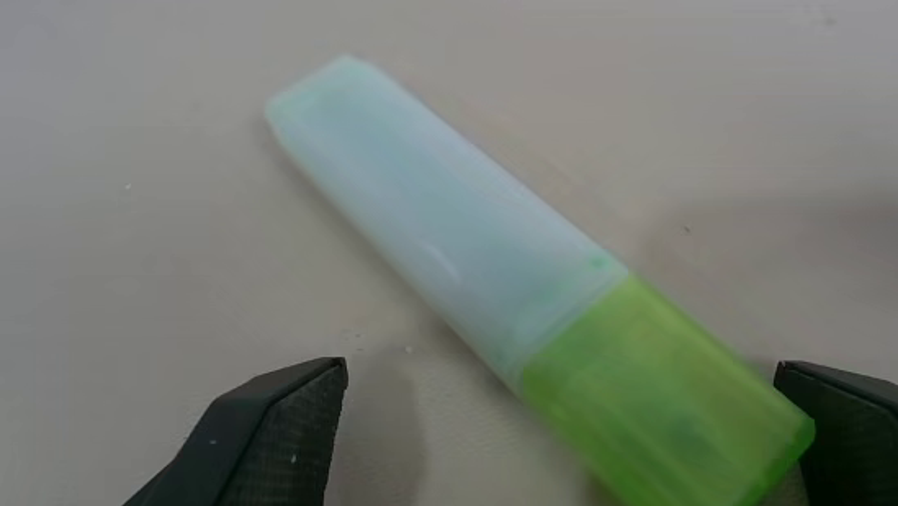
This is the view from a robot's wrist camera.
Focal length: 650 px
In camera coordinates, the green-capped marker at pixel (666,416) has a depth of 8 cm.
